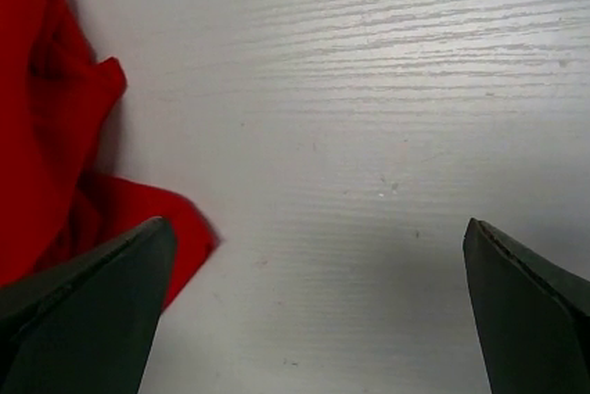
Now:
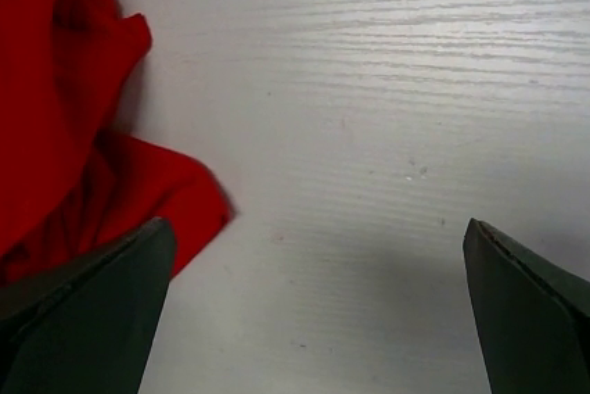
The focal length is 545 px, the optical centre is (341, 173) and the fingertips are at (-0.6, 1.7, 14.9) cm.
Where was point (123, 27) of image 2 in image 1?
[98, 71]
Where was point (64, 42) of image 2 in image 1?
[41, 91]
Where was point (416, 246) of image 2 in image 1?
[395, 259]
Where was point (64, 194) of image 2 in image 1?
[52, 237]
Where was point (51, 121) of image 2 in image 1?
[34, 169]
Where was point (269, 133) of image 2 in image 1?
[246, 163]
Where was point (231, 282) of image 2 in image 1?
[221, 308]
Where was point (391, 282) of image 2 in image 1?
[375, 295]
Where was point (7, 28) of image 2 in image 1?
out of view
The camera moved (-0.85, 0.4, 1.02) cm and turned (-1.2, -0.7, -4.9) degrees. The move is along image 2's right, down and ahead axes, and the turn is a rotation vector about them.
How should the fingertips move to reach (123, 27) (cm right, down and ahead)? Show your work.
In image 1: (98, 71)
Lens distortion: small
With the camera's turn undone = (98, 71) rotated by (1.2, 0.7, 4.9) degrees = (115, 40)
Shift in y = 40 - 27 = 13 px
Pixels from centre = 40 - 173 = -133 px
Depth = (focal length × move down - pixels from centre × move ahead) / shift = (545 × 0.4 - (-133) × 1.02) / 13 = (218 - (-135.66)) / 13 = 353.66 / 13 = 27.2 cm
Right of the camera = (x - centre x) × depth / focal length = (123 - 341) × 27.2 / 545 = -10.9 cm
Down from the camera = (y - centre y) × depth / focal length = (27 - 173) × 27.2 / 545 = -7.3 cm
From the fingertips = (right, down, depth) - fingertips = (-10.9, -7.3, 27.2) - (-0.6, 1.7, 14.9) = (-10.3, -9.0, 12.3) cm
Between the fingers? no
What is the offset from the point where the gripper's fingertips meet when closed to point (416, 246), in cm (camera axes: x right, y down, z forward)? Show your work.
In image 1: (395, 259)
Lens distortion: small
With the camera's turn undone = (395, 259) rotated by (1.2, 0.7, 4.9) degrees = (394, 252)
Shift in x = 394 - 416 = -22 px
Pixels from centre = 394 - 341 = 53 px
Depth = (focal length × move right - pixels from centre × move ahead) / shift = (545 × (-0.85) - 53 × 1.02) / (-22) = (-463.25 - 54.06) / (-22) = -517.31 / (-22) = 23.5 cm
Right of the camera = (x - centre x) × depth / focal length = (416 - 341) × 23.5 / 545 = 3.2 cm
Down from the camera = (y - centre y) × depth / focal length = (246 - 173) × 23.5 / 545 = 3.1 cm
From the fingertips = (right, down, depth) - fingertips = (3.2, 3.1, 23.5) - (-0.6, 1.7, 14.9) = (3.8, 1.4, 8.6) cm
Between the fingers? no
